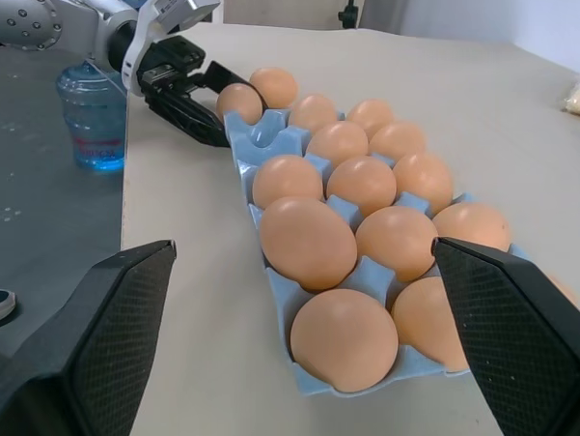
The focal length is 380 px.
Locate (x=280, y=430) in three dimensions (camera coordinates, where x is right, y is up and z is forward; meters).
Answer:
(-0.004, -0.087, 0.155)

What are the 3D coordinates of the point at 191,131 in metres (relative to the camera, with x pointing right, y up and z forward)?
(-0.082, 0.072, 0.317)

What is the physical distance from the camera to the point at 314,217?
0.591ft

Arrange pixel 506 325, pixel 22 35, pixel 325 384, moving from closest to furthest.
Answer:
pixel 506 325, pixel 325 384, pixel 22 35

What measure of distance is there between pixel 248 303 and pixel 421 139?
181mm

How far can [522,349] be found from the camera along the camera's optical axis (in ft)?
0.219

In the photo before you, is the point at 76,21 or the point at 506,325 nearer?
the point at 506,325

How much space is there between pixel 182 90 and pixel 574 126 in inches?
18.90

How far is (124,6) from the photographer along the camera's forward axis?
0.330m

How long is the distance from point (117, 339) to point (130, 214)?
0.192 metres

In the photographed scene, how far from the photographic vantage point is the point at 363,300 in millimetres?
159

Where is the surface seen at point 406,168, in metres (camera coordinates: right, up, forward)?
(0.075, 0.032, 0.246)

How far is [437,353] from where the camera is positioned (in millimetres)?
157

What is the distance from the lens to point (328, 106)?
315 millimetres

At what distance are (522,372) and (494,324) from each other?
1.0cm

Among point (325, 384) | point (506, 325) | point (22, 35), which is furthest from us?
point (22, 35)

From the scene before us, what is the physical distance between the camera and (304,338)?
15.2cm

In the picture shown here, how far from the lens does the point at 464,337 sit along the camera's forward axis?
0.088 meters

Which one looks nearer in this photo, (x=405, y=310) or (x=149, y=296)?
(x=149, y=296)

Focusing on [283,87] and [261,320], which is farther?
[283,87]

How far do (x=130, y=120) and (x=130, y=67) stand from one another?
0.048 m

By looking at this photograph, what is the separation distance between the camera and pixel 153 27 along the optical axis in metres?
0.296

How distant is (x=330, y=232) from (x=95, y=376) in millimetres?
131
